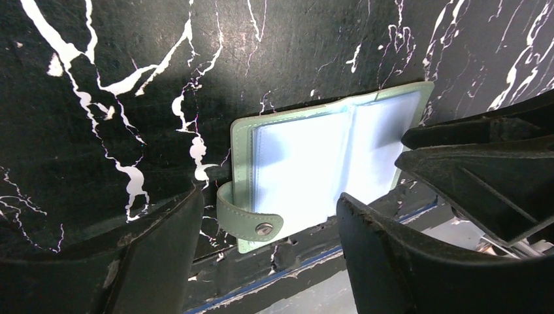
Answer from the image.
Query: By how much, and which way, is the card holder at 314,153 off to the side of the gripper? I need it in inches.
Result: 1.2in to the right, approximately.
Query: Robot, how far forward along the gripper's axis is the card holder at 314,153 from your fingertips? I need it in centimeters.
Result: About 3.7cm along the axis.
